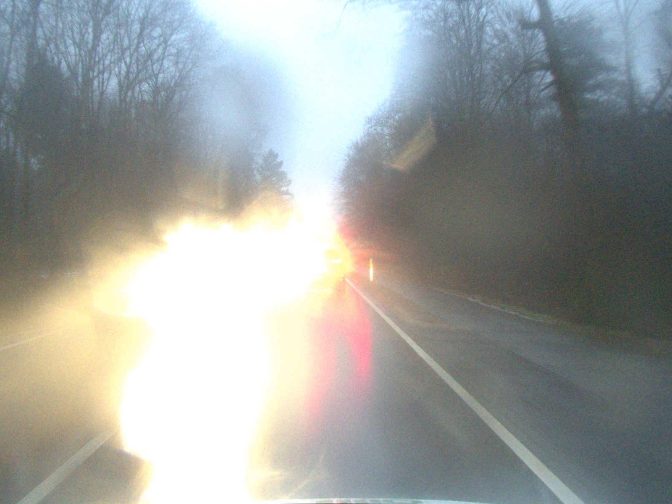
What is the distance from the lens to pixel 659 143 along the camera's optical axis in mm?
18266

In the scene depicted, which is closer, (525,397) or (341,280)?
(525,397)

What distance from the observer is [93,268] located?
139ft

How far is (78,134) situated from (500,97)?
77.4ft

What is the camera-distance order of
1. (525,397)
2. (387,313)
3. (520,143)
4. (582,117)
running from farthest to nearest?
(520,143), (582,117), (387,313), (525,397)

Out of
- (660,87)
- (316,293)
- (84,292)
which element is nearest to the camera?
(660,87)

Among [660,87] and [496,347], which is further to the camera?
[660,87]

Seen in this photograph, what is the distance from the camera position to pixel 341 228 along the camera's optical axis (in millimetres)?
21528

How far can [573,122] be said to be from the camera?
23195 millimetres

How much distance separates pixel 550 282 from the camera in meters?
29.6

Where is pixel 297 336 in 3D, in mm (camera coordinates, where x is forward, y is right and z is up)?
(21425, -1197, -2531)

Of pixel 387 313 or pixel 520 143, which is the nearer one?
pixel 387 313

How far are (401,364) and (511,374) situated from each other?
1.39 m

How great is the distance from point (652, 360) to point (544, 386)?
3.12 m

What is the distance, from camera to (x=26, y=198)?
36209 mm

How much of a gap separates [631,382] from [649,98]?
12437 mm

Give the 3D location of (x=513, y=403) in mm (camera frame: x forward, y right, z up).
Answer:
(6875, 1796, -1458)

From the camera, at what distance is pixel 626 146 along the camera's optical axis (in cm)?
2149

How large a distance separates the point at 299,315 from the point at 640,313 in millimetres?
10942

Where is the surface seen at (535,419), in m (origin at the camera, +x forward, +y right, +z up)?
(6.30, 1.85, -1.48)

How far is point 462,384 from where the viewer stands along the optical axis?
7651 mm

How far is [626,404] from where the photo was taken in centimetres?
696

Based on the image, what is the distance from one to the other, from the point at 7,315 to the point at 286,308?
877 centimetres
